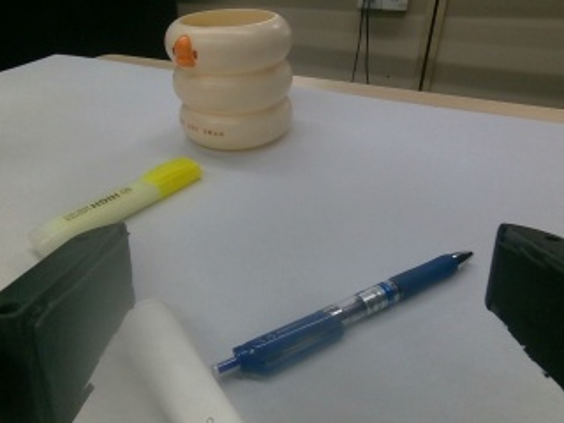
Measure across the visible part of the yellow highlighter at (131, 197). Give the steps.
Real size ≈ 12.1 cm
Endpoints: (34, 246), (198, 164)
Apparent size = √((198 − 34)² + (246 − 164)²) = 183 px
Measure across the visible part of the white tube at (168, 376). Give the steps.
Real size ≈ 2.2 cm
Endpoints: (150, 389), (198, 356)
Apparent size = √((198 − 150)² + (389 − 356)²) = 58 px
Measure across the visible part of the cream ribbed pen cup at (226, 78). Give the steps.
Real size ≈ 9.6 cm
Endpoints: (173, 81), (291, 76)
Apparent size = √((291 − 173)² + (81 − 76)²) = 118 px
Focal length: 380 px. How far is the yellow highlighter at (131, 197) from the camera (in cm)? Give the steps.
Distance = focal length × real size ÷ apparent size = 380 × 12.1 ÷ 183 = 25.1 cm
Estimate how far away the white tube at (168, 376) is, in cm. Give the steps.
Distance = focal length × real size ÷ apparent size = 380 × 2.2 ÷ 58 = 14.4 cm
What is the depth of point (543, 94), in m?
1.29
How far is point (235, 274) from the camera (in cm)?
21.1
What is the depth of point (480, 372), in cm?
16.0
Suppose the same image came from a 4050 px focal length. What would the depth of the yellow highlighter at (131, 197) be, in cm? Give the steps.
Distance = focal length × real size ÷ apparent size = 4050 × 12.1 ÷ 183 = 267.8 cm
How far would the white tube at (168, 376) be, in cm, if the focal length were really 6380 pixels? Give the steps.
Distance = focal length × real size ÷ apparent size = 6380 × 2.2 ÷ 58 = 242.0 cm
